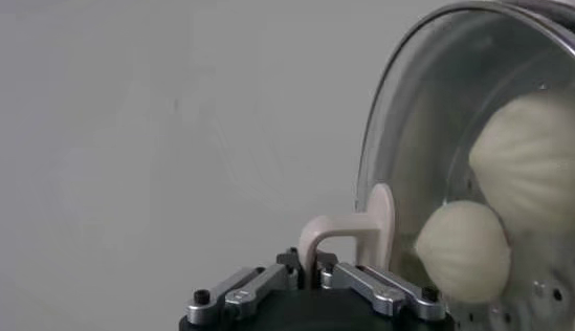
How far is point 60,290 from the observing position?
0.51m

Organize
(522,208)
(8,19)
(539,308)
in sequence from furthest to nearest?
(8,19), (539,308), (522,208)

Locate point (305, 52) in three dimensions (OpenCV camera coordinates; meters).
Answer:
(0.025, -0.156, 0.481)

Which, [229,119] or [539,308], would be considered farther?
[229,119]

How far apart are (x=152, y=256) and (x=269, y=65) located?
324mm

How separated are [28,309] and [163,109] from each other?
369 millimetres

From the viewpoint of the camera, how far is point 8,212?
0.49 metres

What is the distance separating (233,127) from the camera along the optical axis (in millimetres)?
488

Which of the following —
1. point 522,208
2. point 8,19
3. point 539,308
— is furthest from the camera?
point 8,19

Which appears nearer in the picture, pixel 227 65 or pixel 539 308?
pixel 539 308

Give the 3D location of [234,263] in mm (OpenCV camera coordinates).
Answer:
(-79, 145, 507)

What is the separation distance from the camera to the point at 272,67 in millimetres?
482

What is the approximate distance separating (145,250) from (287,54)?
1.148 ft

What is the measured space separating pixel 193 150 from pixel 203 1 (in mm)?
201

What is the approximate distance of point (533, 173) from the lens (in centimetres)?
16.5

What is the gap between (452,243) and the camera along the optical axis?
0.801ft

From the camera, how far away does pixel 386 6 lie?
478 millimetres

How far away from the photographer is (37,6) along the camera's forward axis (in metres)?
0.46

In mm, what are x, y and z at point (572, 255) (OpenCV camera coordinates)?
(160, 50, 190)

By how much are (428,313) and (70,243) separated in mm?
521

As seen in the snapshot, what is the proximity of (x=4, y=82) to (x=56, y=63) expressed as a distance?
7.7 centimetres

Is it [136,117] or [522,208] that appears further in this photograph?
[136,117]

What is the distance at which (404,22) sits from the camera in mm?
482
